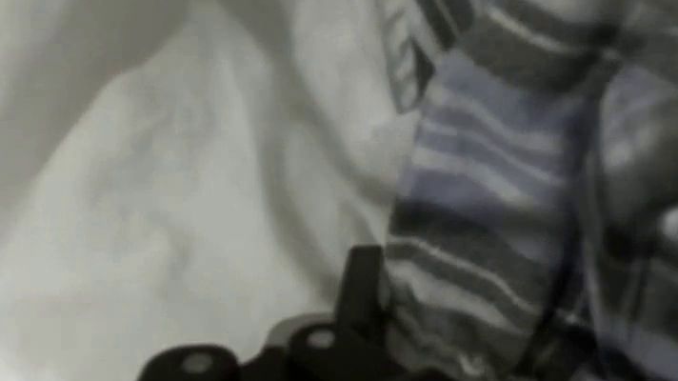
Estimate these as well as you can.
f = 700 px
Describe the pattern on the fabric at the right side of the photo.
It has light and dark stripes with some bluish-purple bands.

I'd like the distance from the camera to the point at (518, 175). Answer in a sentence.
It's roughly 134 mm from the lens.

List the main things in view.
White fabric, patterned fabric, black gripper parts

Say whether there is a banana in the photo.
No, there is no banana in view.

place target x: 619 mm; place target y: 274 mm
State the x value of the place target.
The place target's x value is 619 mm.

